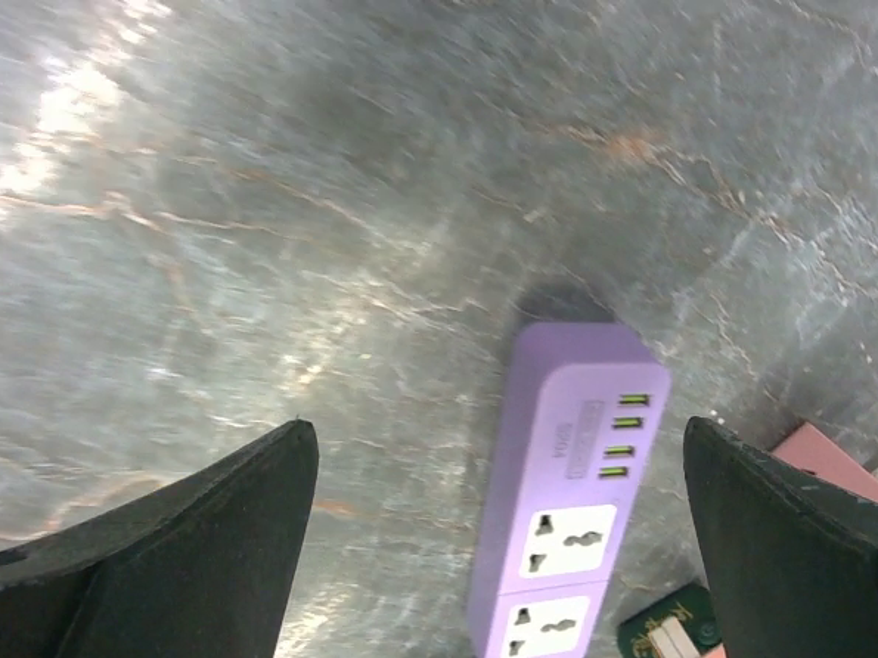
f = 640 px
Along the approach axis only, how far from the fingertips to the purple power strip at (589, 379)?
46 mm.
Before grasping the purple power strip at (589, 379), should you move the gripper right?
Yep.
